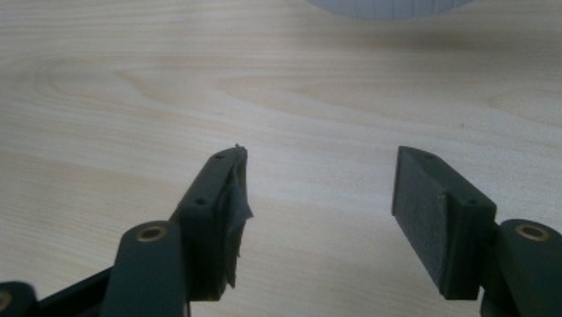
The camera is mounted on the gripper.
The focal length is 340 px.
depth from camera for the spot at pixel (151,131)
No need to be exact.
21 cm.
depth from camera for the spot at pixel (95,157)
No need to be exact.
21 cm.
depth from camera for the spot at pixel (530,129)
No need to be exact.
14 cm.
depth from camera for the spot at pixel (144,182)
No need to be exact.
20 cm.
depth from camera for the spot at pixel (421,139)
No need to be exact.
16 cm.
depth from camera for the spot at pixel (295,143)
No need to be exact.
17 cm.
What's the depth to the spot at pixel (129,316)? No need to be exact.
5 cm.
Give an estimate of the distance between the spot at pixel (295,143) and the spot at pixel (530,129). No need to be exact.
11 cm.
